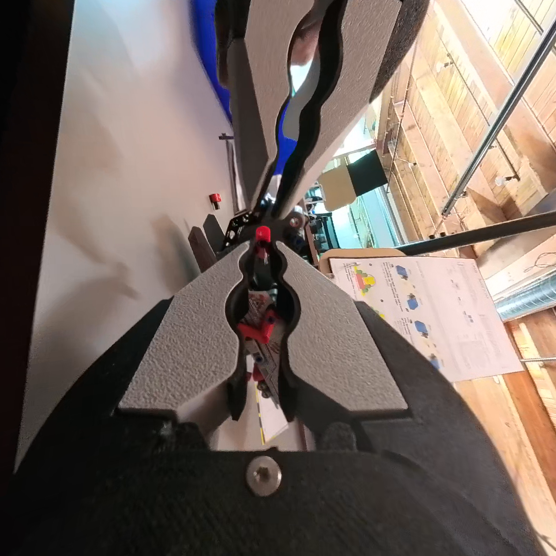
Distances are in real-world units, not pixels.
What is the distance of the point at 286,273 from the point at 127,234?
93 mm

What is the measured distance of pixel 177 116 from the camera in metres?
0.25

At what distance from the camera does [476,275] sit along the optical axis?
78.2 cm

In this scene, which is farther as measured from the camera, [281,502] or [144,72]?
[144,72]

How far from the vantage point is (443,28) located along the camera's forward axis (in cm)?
456.7

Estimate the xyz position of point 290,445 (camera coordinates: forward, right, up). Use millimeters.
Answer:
(392, 14, -216)

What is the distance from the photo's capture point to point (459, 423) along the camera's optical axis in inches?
2.54

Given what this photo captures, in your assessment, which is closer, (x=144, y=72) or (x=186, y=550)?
(x=186, y=550)

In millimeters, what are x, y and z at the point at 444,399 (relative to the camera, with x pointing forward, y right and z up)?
(69, 37, -27)

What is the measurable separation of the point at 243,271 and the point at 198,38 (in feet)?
1.45

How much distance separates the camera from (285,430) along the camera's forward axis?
0.38m

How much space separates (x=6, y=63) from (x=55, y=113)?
2.3 cm

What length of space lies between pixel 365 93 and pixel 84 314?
14.9 centimetres

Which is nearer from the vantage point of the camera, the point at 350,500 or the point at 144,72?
the point at 350,500

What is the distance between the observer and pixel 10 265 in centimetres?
9.4

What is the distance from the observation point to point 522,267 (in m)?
3.41

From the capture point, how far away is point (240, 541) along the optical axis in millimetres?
43

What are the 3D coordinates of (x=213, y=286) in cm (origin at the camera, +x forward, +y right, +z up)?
(10.0, -2.3, -0.2)

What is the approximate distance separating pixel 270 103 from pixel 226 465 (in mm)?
118

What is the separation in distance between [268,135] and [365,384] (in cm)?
9.7

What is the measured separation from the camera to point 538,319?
3.99 metres
